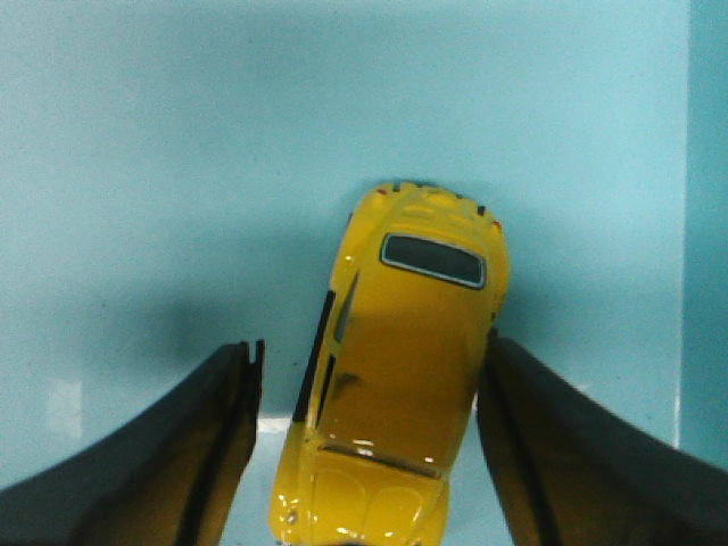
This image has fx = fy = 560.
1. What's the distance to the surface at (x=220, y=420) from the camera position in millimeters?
103 millimetres
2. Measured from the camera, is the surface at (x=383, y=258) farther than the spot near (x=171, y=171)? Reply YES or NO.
NO
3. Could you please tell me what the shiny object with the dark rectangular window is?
A yellow toy car.
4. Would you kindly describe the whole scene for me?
A yellow toy car is seen from above on a smooth, light blue surface. Two dark, blurry gripper fingers reach in from the bottom corners, one on either side of the car.
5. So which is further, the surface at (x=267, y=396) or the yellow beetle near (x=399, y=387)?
The surface at (x=267, y=396)
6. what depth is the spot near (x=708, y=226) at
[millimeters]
165 millimetres
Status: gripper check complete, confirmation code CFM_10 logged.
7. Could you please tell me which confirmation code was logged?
CFM_10
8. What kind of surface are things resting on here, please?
It is a smooth, plain, light blue surface.
